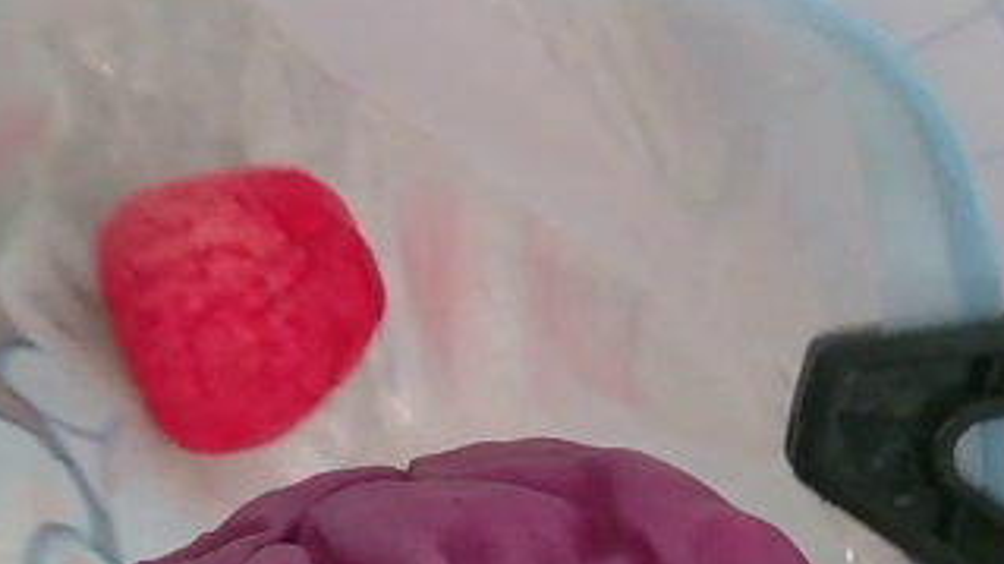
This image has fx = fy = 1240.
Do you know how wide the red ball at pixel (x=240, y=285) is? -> 6.7 cm
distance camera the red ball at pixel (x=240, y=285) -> 29.6 cm
